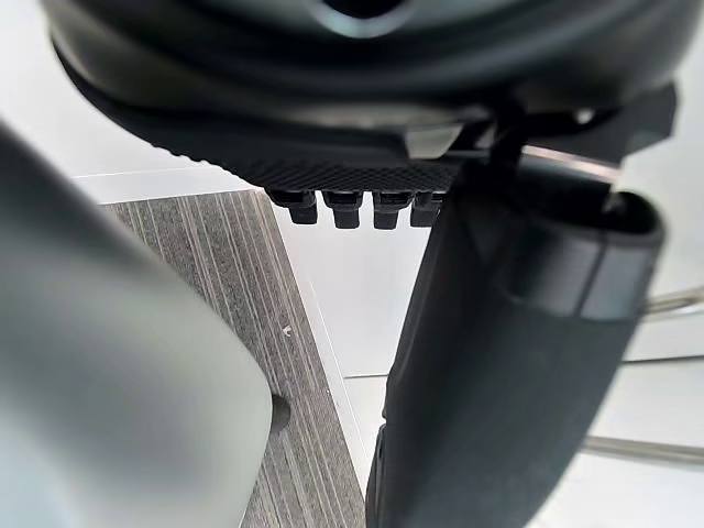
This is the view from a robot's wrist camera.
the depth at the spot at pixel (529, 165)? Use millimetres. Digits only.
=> 47
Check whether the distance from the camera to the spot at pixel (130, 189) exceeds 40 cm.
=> Yes.
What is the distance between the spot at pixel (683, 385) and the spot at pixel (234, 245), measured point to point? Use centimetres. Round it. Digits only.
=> 66
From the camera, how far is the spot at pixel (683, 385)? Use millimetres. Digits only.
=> 141
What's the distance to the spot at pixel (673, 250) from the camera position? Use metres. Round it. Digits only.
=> 0.13
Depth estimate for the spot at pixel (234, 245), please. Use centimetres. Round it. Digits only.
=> 66
